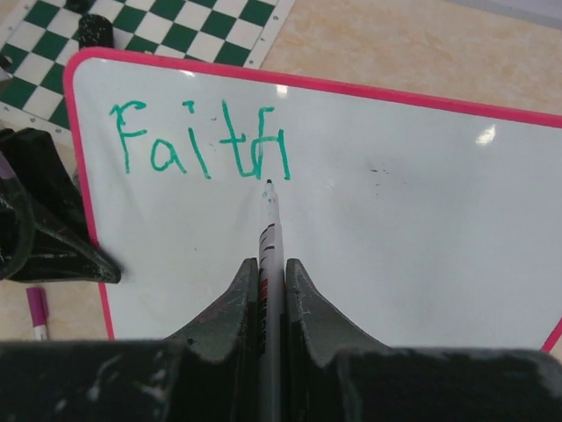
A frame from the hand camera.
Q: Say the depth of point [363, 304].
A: about 27.6 cm
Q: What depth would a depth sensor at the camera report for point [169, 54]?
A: about 47.7 cm
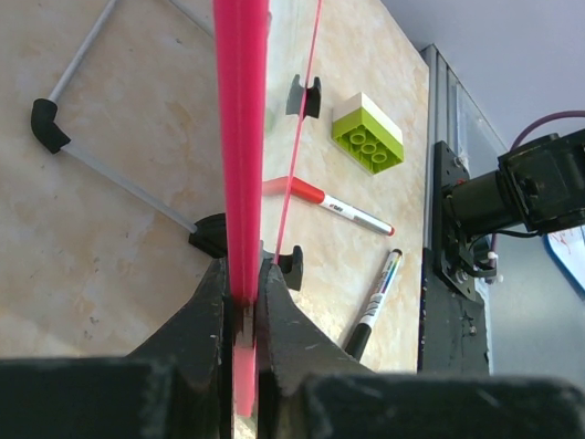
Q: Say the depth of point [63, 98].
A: about 23.2 cm
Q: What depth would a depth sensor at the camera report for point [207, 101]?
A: about 31.6 cm
